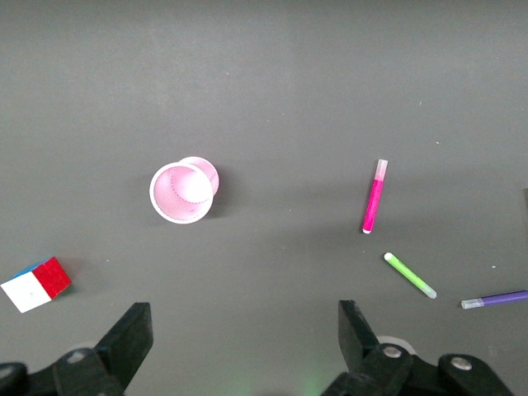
Query: Would turning the camera to the left make the cup seen at (x=184, y=187) drift toward the edge of the frame?
Result: no
Query: Would packing the pink marker seen at (x=382, y=164) away shrink the tally of items right of the gripper in the camera's view?
Result: yes
Query: If the gripper pulled the pink marker seen at (x=382, y=164) sideways toward itself, which way would the pink marker seen at (x=382, y=164) slide, right or left, from the camera's view?
Result: left
